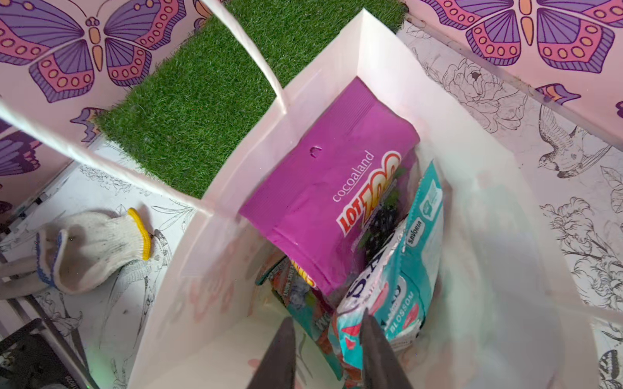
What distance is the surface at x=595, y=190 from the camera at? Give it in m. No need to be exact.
0.35 m
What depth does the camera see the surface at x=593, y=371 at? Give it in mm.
97 mm
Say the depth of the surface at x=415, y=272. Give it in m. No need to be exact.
0.16 m
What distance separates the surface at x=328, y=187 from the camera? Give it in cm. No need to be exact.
17 cm
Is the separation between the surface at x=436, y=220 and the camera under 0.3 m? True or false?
true
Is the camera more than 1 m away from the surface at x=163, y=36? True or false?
false
